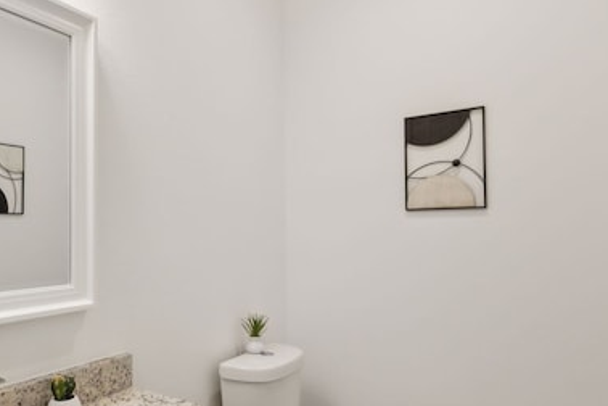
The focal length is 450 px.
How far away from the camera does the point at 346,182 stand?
2003mm

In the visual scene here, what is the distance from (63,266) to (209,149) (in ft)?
2.39

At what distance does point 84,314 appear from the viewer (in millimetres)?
1086

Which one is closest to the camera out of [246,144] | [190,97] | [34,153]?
[34,153]

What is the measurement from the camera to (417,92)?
1.90 metres

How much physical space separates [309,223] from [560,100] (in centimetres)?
99

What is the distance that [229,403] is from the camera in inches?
59.2

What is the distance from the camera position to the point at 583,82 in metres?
1.66

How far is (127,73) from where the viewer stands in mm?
1282

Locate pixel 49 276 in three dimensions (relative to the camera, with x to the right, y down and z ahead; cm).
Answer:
(-63, 18, 101)

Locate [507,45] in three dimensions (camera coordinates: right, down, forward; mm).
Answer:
(690, -541, 1774)

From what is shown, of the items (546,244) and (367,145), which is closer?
(546,244)

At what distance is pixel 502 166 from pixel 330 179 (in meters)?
0.65

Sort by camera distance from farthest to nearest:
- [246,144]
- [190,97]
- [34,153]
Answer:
[246,144]
[190,97]
[34,153]

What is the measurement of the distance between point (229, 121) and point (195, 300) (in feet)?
2.29

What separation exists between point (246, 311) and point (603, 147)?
4.33 ft

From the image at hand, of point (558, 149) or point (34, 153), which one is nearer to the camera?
point (34, 153)

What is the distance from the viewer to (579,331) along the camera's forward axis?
5.29 feet

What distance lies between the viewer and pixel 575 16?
1.69 metres

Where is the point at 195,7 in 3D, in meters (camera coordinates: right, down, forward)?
(-0.39, -0.68, 1.59)

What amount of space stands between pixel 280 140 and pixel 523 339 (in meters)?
1.23

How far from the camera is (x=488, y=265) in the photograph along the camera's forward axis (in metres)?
1.74

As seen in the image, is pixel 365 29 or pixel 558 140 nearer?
pixel 558 140
